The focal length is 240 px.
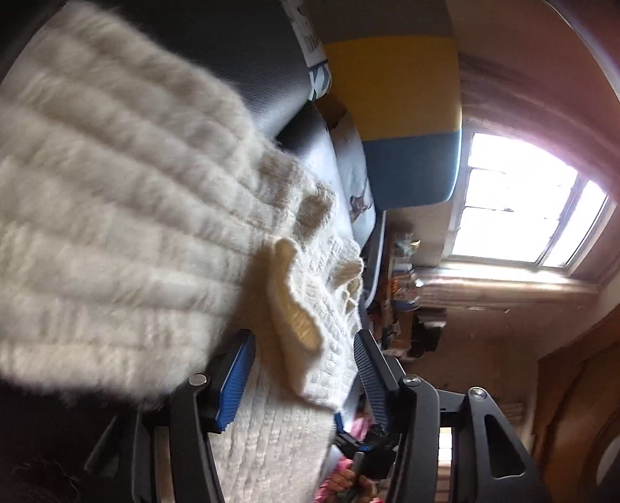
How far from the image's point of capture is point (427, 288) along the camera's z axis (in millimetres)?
1688

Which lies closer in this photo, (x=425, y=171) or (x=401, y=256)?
(x=425, y=171)

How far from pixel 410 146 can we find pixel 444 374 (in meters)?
3.063

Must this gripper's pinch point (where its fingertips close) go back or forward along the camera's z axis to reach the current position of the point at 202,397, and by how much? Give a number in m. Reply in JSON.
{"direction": "back", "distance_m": 0.060}

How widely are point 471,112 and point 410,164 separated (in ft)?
1.217

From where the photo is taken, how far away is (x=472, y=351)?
2544 mm

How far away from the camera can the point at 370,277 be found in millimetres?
918

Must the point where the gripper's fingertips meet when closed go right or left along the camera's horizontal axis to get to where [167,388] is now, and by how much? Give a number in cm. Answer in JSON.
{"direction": "left", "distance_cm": 5.3}

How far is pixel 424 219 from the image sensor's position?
1428mm

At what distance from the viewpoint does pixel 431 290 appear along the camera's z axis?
1.684 metres

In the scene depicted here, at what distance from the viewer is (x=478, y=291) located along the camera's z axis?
1514mm

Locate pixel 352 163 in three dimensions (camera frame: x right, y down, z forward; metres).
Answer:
(0.156, -0.335, 0.706)

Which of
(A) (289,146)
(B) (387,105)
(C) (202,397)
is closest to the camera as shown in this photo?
(C) (202,397)

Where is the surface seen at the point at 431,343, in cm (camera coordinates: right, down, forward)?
(160.6, 96.7, 260.9)

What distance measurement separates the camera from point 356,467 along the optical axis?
0.335 m

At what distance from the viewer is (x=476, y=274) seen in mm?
1545

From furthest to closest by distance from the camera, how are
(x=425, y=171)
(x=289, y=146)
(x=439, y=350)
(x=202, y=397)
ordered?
(x=439, y=350) → (x=425, y=171) → (x=289, y=146) → (x=202, y=397)

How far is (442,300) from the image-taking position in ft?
5.742

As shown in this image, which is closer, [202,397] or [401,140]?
[202,397]

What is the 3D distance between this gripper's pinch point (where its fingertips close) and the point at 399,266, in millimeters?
1491

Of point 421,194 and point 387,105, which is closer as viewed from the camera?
point 387,105

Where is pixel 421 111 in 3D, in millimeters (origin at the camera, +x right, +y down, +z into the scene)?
(410, -550, 630)

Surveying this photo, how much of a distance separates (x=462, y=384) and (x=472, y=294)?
1847 millimetres

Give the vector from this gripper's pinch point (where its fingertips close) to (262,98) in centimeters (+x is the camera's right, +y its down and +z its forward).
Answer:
(-3.0, -15.6, 0.7)

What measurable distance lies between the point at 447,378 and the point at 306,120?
11.434 feet

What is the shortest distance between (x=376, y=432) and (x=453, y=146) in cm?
99.7

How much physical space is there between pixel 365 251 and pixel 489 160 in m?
0.969
